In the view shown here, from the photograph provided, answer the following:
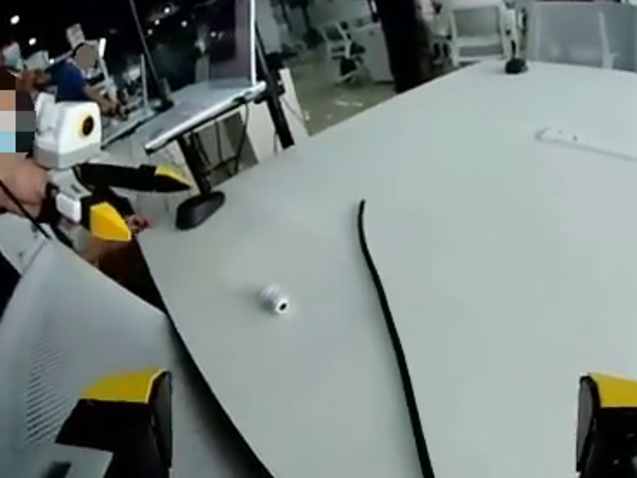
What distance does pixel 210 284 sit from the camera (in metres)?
0.438

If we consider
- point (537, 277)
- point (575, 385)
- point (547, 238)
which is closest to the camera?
point (575, 385)

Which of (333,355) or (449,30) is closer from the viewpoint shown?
(333,355)

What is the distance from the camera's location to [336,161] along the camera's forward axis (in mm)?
633

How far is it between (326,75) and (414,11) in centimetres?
193.3

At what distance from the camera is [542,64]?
881 millimetres

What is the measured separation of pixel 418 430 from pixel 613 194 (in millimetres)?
360

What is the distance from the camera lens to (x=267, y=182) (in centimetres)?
64.4

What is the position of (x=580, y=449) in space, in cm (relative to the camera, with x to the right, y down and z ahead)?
(7.0, 6.2, 7.0)

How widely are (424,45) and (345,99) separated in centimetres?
113.8

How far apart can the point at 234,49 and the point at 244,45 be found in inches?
2.67

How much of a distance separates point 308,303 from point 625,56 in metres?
1.190

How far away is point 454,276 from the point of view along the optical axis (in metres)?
0.331

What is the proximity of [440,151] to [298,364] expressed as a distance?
1.360ft

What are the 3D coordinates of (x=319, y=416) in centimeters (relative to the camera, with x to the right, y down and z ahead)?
(-0.3, 13.5, 25.6)

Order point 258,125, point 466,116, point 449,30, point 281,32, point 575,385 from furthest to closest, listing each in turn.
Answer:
point 281,32 > point 449,30 > point 258,125 > point 466,116 > point 575,385

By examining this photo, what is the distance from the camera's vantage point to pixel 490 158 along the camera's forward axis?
496 millimetres

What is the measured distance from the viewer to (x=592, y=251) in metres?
0.286

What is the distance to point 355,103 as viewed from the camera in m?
3.794

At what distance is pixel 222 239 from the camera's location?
521 millimetres

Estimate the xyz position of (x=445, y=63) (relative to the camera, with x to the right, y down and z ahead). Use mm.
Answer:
(1356, -1902, 3473)

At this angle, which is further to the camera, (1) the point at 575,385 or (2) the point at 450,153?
(2) the point at 450,153

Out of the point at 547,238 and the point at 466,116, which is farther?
the point at 466,116
